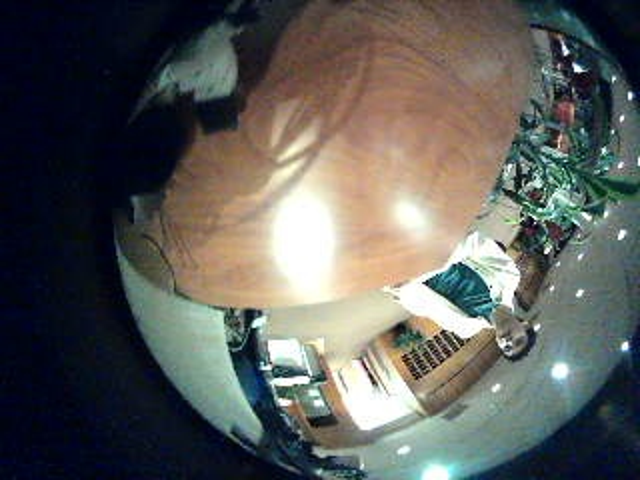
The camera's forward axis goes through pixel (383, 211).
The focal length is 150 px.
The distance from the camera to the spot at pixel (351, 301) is 1701 millimeters.
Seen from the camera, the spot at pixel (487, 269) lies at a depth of 562 millimeters.
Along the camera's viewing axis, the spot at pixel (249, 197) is 75 millimeters out.
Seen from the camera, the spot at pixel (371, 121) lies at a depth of 87 millimeters.
